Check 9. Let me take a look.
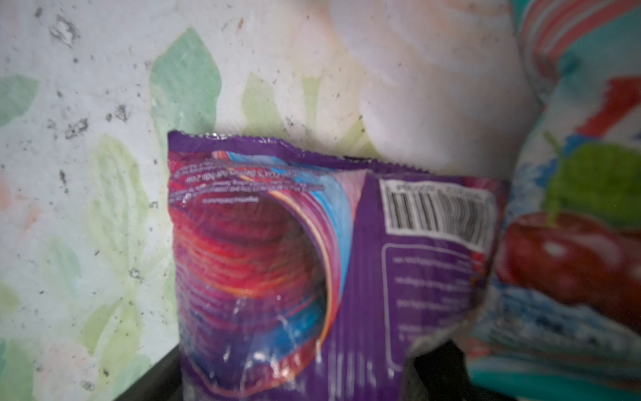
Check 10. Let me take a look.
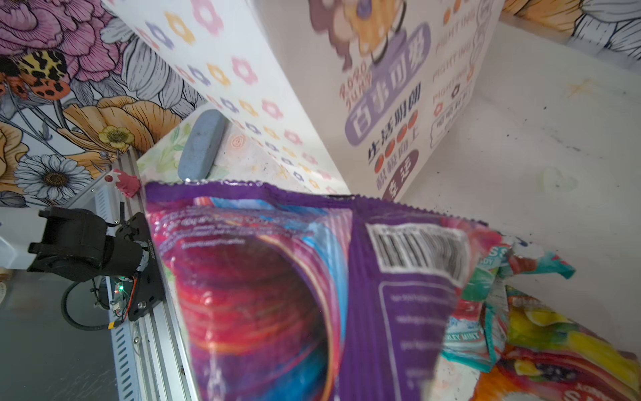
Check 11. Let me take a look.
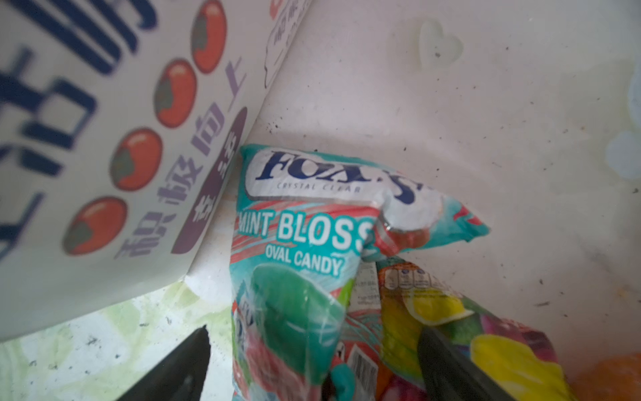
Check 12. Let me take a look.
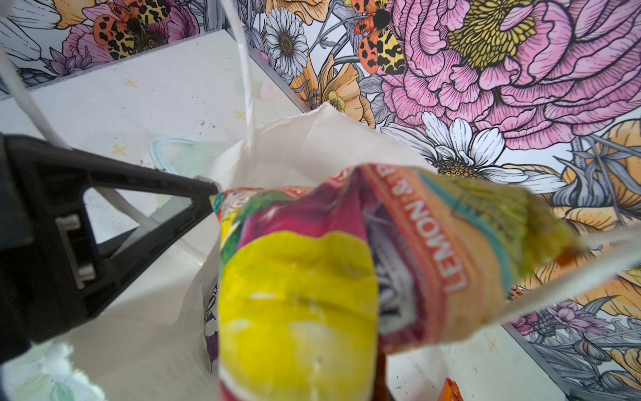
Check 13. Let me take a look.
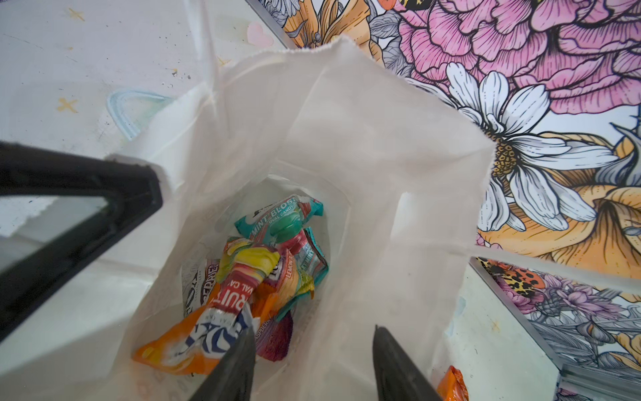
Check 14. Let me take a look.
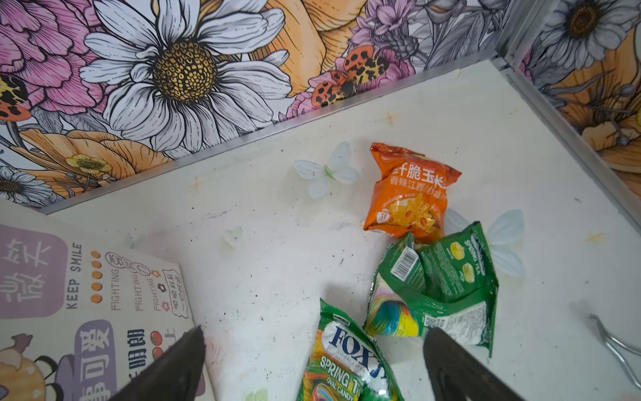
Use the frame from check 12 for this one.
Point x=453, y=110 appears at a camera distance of 35.7 centimetres.
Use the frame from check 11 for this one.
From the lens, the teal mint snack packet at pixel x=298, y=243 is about 8.0 centimetres away.
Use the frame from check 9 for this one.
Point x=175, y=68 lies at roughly 9.2 centimetres from the camera.
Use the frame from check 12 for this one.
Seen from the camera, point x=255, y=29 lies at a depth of 53.4 centimetres.
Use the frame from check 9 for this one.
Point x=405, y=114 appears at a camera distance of 9.1 centimetres.
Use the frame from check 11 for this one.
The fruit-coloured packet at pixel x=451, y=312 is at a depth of 10.6 centimetres.
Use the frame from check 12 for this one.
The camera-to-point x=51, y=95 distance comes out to 36.5 centimetres.
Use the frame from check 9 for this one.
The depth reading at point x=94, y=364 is 10.8 centimetres.
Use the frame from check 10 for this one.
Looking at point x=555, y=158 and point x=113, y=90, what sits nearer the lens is point x=555, y=158.
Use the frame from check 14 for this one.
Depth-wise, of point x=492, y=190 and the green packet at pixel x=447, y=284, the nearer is the green packet at pixel x=447, y=284.
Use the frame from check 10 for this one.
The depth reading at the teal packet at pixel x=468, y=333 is 19.1 centimetres.
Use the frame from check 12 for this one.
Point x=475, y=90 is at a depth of 32.5 centimetres.
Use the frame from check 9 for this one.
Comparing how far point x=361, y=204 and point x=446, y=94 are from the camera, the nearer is point x=361, y=204.
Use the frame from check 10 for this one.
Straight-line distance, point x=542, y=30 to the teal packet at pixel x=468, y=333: 45.9 centimetres.
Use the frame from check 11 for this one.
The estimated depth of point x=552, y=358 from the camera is 9.3 centimetres.
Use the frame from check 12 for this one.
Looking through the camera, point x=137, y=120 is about 39.4 centimetres away.
